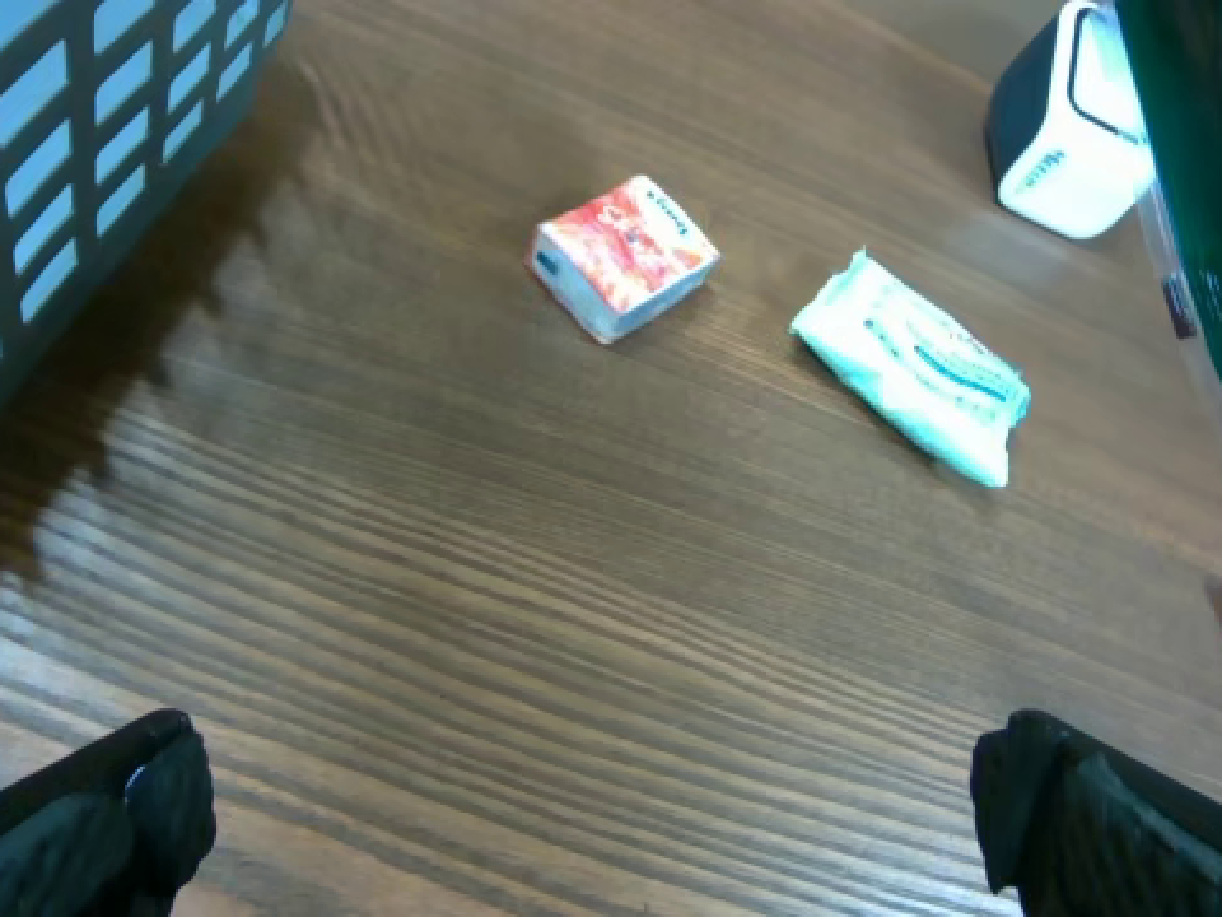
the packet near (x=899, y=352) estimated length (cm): 11
